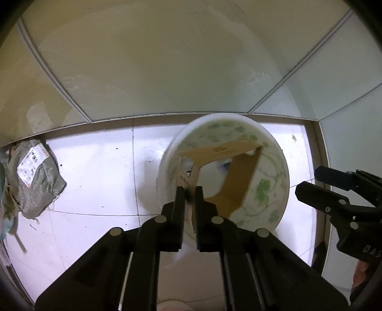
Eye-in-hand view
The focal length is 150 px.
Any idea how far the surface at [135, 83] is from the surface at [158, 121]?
Around 150 mm.

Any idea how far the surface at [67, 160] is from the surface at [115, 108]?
Around 198 mm.

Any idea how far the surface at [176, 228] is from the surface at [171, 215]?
Around 11 mm.

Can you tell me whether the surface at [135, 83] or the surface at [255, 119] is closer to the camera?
The surface at [135, 83].

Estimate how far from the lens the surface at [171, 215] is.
Around 85 mm.

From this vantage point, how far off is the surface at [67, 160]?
Around 262 mm.

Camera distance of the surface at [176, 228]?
Around 75 mm.

